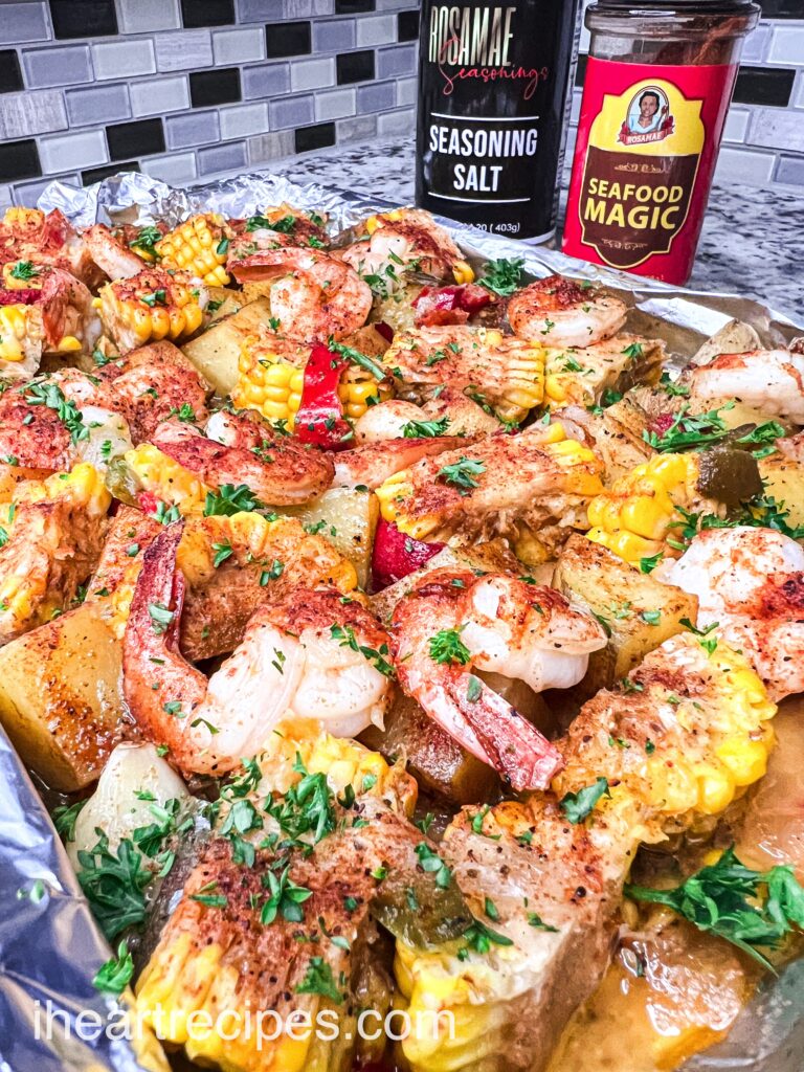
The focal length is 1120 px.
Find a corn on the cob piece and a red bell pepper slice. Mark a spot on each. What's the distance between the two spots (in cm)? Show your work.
Corn on the cob piece: at (493, 484), depth ≈ 28.9 cm
Red bell pepper slice: at (322, 402), depth ≈ 33.5 cm
Offset across the image ≈ 5.4 cm
Depth offset = 33.5 - 28.9 = 4.6 cm
Straight-line distance = √(offset across the image² + depth offset²) = √(5.4² + 4.6²) = 7.1 cm
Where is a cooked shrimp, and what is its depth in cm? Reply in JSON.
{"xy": [259, 672], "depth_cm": 23.3}
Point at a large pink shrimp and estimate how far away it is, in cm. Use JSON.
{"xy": [492, 644], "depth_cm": 23.7}
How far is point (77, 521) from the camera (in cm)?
28.0
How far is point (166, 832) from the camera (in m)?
0.224
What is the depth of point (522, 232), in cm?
42.5
